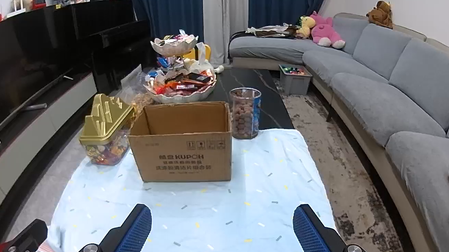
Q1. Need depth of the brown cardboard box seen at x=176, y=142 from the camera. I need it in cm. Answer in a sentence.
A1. Looking through the camera, the brown cardboard box seen at x=176, y=142 is about 44.8 centimeters away.

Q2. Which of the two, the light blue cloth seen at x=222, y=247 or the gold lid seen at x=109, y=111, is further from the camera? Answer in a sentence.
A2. Of the pair the light blue cloth seen at x=222, y=247 and the gold lid seen at x=109, y=111, the one farther out is the gold lid.

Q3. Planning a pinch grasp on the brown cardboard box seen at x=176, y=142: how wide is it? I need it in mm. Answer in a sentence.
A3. The span of the brown cardboard box seen at x=176, y=142 from edge to edge is 228 millimeters.

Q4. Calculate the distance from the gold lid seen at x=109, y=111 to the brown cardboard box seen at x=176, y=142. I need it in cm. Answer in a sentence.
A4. The Euclidean distance from the gold lid seen at x=109, y=111 to the brown cardboard box seen at x=176, y=142 measures 28.8 centimeters.

